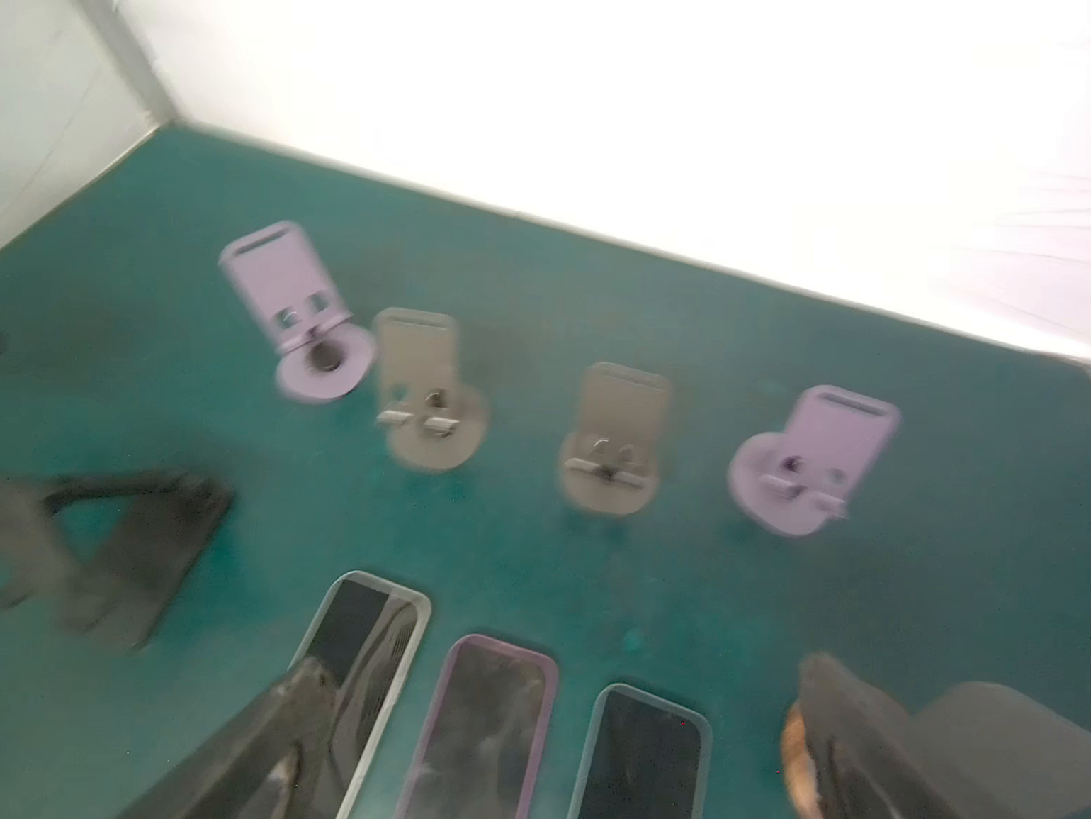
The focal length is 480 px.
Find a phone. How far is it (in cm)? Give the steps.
Pixel: (473, 769)
Edges: (420, 739), (538, 766)
Apparent size = sqrt((538 - 420)**2 + (766 - 739)**2) = 121 px
Real size ~ 7.7 cm
Distance = focal length * real size / apparent size = 480 * 7.7 / 121 = 30.5 cm
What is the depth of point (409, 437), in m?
0.413
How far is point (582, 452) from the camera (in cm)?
35.2
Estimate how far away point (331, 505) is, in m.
0.382
